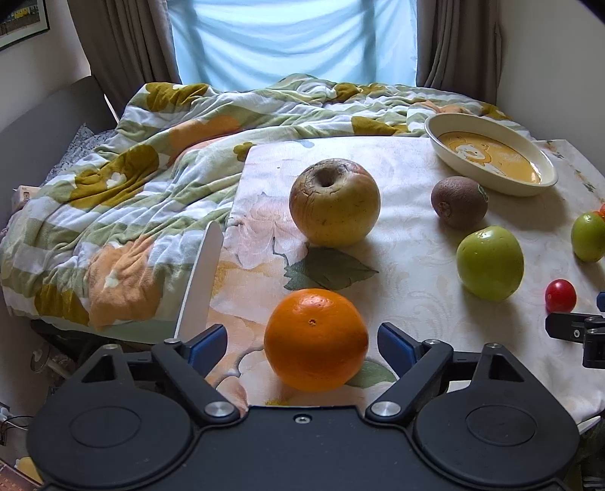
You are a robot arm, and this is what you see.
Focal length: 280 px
(1) Check if the green apple @ (490,263) is closer to camera than the spot at pixel (307,364). (Y/N)
Solution: N
(2) The rumpled floral blanket @ (114,189) — depth? Measure in centimeters. Roughly is fine.
Solution: 67 cm
(3) Between the orange @ (315,338) and the kiwi @ (458,201), what's closest to the camera?
Solution: The orange
(4) Using depth, how far is the orange @ (315,338) from the rumpled floral blanket @ (114,189)? Measure in centimeters. Roughly is fine.
Solution: 82 cm
(5) What's the distance to the wrinkled yellow apple @ (335,201) from the camera position? Measure in centimeters. Roughly is fine.
Solution: 19 cm
